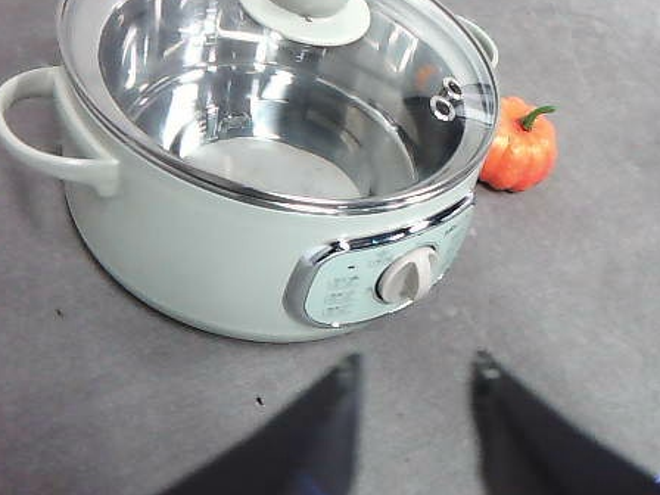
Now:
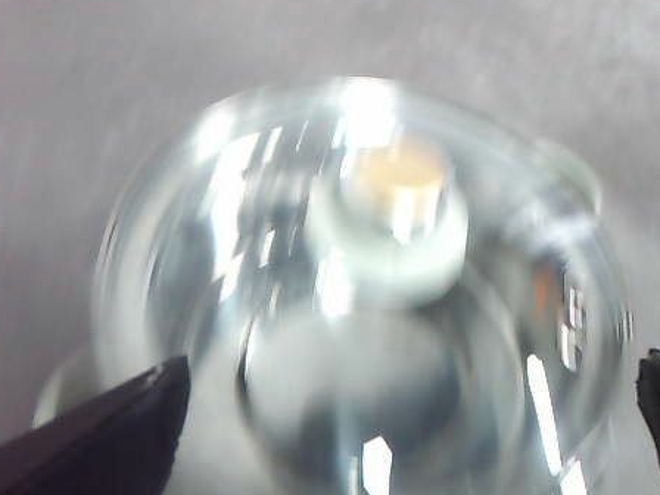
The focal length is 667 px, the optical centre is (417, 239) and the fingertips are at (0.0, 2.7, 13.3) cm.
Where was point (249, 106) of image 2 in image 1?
out of view
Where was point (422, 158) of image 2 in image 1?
out of view
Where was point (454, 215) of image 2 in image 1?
[355, 5]
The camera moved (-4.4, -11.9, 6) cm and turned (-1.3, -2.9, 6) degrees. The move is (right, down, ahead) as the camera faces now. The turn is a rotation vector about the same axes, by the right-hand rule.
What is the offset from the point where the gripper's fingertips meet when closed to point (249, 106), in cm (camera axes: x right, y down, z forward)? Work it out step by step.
In image 1: out of view, so can't triangulate
Estimated depth ≈ 36.2 cm
Right of the camera = (x − centre x) × depth / focal length = (249 − 417) × 36.2 / 667 = -9.1 cm
Down from the camera = (y − centre y) × depth / focal length = (106 − 239) × 36.2 / 667 = -7.2 cm
Offset = (right, down, depth) − fingertips = (-9.1, -7.2, 36.2) − (0.0, 2.7, 13.3) = (-9.1, -9.9, 22.9) cm
Is that point where the fingertips would close? no
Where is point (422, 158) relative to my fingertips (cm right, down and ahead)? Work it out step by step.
In image 1: out of view, so can't triangulate
Estimated depth ≈ 28.7 cm
Right of the camera = (x − centre x) × depth / focal length = (422 − 417) × 28.7 / 667 = 0.2 cm
Down from the camera = (y − centre y) × depth / focal length = (158 − 239) × 28.7 / 667 = -3.5 cm
Offset = (right, down, depth) − fingertips = (0.2, -3.5, 28.7) − (0.0, 2.7, 13.3) = (0.2, -6.2, 15.4) cm
Is that point where the fingertips would close? no
